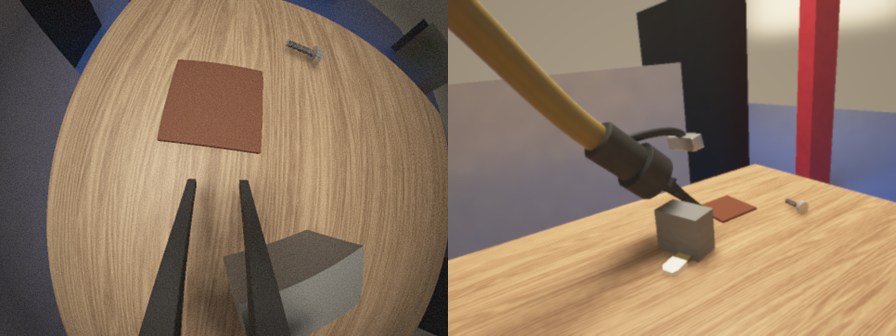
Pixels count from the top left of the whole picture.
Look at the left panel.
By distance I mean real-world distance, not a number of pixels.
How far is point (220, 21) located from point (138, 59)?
11.2 centimetres

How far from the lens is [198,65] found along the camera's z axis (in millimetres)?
146

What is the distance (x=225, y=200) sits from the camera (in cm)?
13.7

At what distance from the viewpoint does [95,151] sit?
12.9 centimetres

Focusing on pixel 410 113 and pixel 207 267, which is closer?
pixel 207 267

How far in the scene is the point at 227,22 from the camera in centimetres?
16.7

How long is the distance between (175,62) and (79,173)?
141mm

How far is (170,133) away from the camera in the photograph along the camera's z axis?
0.134m

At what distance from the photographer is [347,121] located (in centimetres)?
16.5

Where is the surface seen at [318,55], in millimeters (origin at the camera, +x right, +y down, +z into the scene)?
(108, -127, 151)

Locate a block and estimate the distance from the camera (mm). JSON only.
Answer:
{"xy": [305, 279], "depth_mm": 68}

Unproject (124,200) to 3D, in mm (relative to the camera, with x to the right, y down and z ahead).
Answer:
(-82, 27, 127)

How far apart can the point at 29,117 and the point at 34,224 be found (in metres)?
0.315

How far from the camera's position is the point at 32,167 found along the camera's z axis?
0.291 metres

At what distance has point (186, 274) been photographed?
0.124 m

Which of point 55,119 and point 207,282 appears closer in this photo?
point 207,282

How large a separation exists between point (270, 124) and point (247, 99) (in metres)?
0.030

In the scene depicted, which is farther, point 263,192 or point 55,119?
point 55,119

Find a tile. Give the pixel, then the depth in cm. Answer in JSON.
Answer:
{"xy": [213, 106], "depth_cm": 14.1}

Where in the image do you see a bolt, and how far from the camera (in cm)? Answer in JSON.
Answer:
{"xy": [312, 53], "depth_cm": 15.7}
